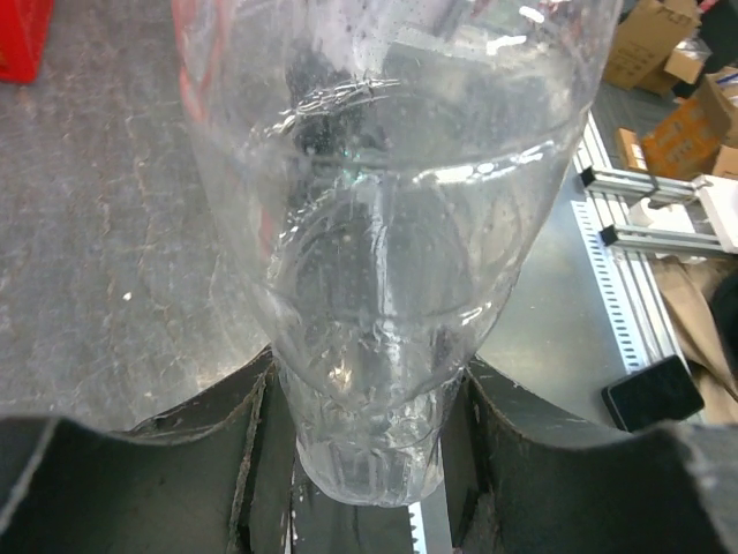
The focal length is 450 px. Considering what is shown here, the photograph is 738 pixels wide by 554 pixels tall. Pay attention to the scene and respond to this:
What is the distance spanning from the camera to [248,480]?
0.256ft

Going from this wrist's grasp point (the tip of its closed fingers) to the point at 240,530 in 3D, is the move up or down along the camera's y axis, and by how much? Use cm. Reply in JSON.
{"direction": "down", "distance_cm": 2.2}

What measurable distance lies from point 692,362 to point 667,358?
7.9cm

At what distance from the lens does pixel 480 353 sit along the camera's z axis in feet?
1.793

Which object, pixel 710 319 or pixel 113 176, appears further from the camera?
pixel 710 319

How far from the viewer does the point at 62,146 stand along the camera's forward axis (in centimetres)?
47.4

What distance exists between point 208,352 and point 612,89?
285.9 cm

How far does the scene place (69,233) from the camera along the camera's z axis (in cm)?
44.0

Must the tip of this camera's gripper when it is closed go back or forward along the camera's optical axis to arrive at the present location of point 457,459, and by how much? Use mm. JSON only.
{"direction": "back", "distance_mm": 40}

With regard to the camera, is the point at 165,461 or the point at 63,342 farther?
the point at 63,342

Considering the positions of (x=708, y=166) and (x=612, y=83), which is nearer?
(x=708, y=166)

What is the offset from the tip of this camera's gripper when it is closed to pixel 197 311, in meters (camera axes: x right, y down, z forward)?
(-0.177, 0.013, 0.304)

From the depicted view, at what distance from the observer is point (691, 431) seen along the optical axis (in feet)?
0.118

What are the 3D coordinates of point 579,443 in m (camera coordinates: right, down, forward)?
(0.028, 0.023, 0.062)

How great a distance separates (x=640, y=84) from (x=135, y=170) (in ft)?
9.981

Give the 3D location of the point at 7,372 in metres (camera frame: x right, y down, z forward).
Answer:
(-0.311, 0.079, 0.378)

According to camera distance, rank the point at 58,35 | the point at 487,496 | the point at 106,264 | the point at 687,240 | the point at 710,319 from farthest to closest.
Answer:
1. the point at 687,240
2. the point at 710,319
3. the point at 58,35
4. the point at 106,264
5. the point at 487,496

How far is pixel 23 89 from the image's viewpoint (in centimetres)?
48.5

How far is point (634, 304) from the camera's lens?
684 mm

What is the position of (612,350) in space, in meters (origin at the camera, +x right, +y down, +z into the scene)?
(0.331, 0.101, 0.628)

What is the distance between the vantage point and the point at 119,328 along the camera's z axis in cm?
42.1

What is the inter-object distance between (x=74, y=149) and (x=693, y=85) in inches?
126.84

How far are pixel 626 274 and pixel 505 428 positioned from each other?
2.411 feet

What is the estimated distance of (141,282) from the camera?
44.6cm

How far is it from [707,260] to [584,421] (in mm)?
920

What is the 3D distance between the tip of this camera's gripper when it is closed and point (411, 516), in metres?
0.366

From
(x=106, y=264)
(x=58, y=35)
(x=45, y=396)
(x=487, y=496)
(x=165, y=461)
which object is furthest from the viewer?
(x=58, y=35)
